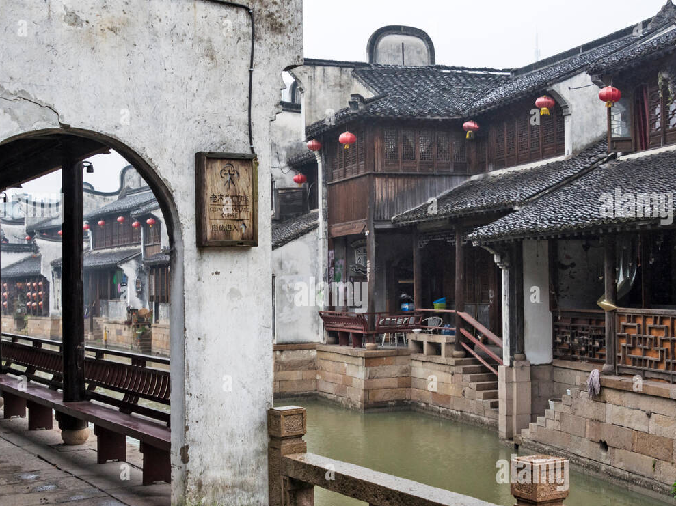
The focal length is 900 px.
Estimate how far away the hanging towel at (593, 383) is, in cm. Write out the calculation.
Opposite edges: (593, 369), (593, 398)
Actual size ≈ 41.4 cm
Size in pixels = 398 − 369 = 29 px
Depth = focal length × actual size / size in pixels = 900 × 41.4 / 29 = 1284.8 cm
